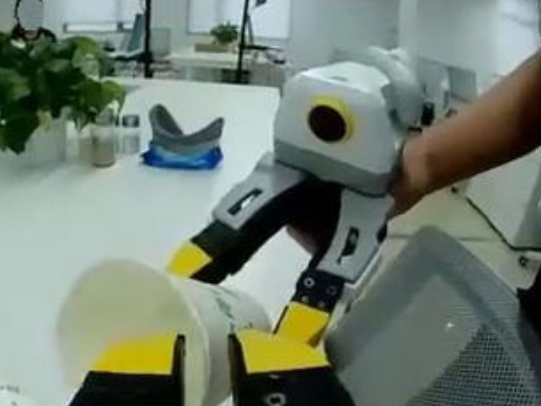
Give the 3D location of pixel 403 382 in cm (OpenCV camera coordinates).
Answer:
(13.2, 17.2, 31.5)

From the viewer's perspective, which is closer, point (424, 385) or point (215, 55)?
point (424, 385)

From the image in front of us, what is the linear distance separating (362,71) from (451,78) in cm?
325.0

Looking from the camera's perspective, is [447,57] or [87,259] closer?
[87,259]

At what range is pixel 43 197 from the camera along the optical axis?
598 millimetres

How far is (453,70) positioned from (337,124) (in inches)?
128.36

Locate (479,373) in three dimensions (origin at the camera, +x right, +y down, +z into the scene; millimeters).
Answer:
(179, 144, 255)

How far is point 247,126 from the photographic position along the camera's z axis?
1.180 meters

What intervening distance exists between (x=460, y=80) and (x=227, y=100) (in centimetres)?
229.5

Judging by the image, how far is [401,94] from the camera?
19.9cm

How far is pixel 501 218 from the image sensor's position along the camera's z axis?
2326 millimetres

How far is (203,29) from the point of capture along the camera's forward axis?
515.3 centimetres

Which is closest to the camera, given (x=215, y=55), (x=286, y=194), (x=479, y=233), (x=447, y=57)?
(x=286, y=194)

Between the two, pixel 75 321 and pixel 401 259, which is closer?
pixel 75 321

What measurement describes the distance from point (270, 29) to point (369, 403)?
5612 millimetres

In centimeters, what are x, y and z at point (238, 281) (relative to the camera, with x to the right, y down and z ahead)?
(-4.0, 10.3, 48.9)

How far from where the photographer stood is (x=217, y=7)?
16.637 feet

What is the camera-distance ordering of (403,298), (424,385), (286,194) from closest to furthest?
(286,194), (424,385), (403,298)

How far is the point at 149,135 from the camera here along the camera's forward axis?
3.225 feet

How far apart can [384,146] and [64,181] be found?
664 millimetres

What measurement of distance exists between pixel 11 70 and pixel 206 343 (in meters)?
0.714

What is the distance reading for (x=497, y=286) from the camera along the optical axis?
10.45 inches

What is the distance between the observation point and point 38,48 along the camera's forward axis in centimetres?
61.1
